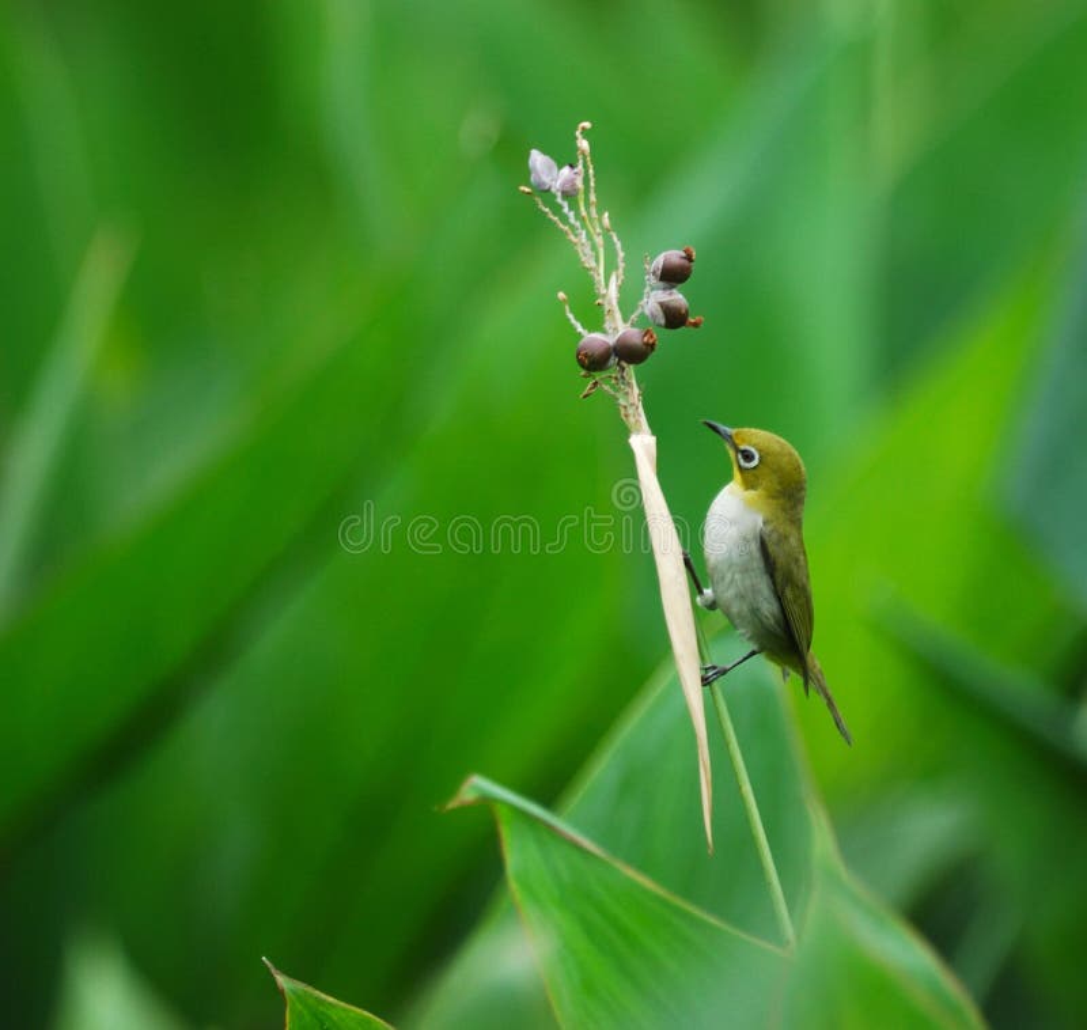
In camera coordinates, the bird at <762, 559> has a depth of 73.6 centimeters.
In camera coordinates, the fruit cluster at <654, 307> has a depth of 69.1 centimeters.
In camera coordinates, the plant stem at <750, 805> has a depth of 68.8 centimeters.
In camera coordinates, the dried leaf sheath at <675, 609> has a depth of 65.5 centimeters.
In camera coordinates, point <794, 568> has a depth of 74.1 centimeters.
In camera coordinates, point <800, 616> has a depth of 73.5 centimeters.
